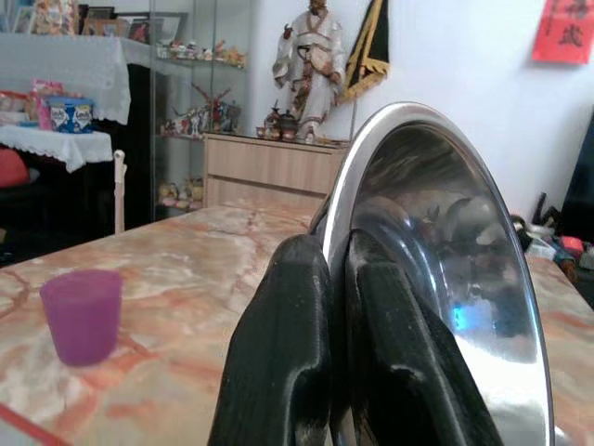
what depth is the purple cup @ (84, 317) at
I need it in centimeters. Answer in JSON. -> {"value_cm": 35.4}
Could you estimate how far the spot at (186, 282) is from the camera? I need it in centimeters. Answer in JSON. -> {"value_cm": 57.3}
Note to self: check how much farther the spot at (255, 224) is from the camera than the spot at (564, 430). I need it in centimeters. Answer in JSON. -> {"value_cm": 54.1}
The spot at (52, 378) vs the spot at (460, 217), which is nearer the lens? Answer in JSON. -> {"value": "spot at (460, 217)"}
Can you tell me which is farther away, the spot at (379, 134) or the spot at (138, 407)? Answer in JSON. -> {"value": "spot at (138, 407)"}
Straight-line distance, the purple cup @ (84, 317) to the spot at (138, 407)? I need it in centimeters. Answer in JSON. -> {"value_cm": 9.9}
